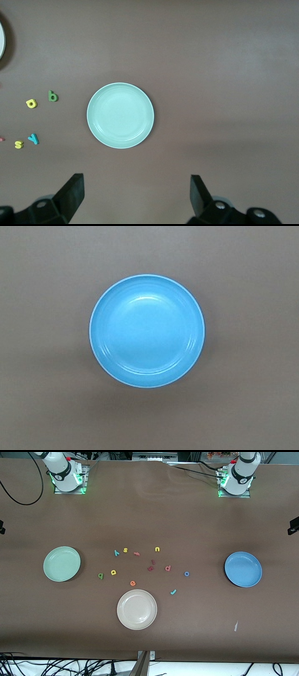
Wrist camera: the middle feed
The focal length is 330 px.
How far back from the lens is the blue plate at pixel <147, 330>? 0.58 m
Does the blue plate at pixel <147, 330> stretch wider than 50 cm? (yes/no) no
